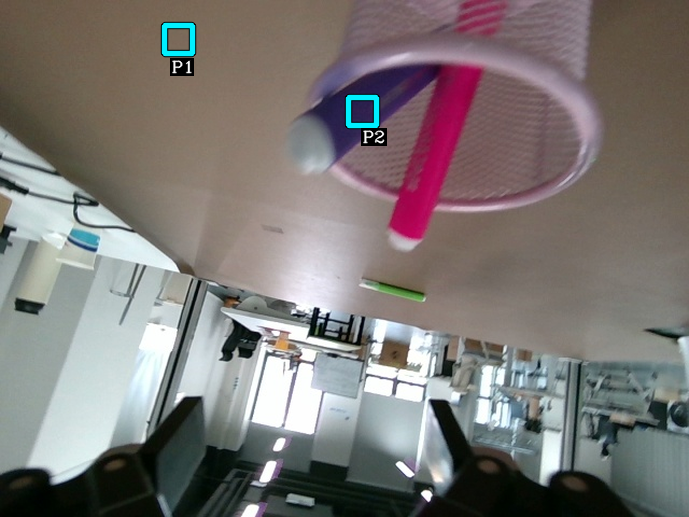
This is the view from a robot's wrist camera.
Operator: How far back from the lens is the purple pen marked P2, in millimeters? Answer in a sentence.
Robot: The purple pen marked P2 sits 119 millimeters from the camera.
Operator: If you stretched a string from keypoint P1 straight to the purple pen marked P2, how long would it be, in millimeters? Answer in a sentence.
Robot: Keypoint P1 and the purple pen marked P2 are 179 millimeters apart.
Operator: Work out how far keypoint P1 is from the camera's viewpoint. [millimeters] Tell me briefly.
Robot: The depth at keypoint P1 is 239 millimeters.
